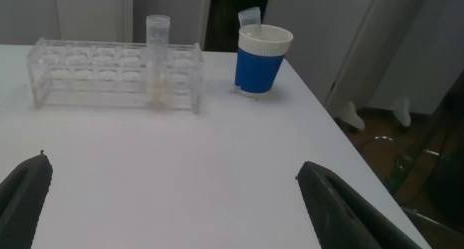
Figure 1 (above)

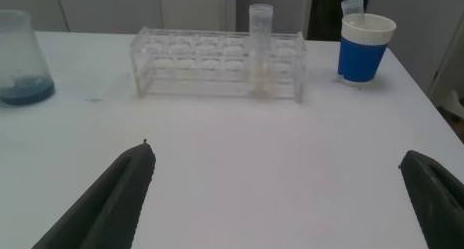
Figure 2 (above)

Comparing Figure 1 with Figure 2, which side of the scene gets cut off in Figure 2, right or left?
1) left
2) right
2) right
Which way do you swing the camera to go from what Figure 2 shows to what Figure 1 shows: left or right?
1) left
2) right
2) right
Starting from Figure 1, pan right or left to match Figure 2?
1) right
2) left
2) left
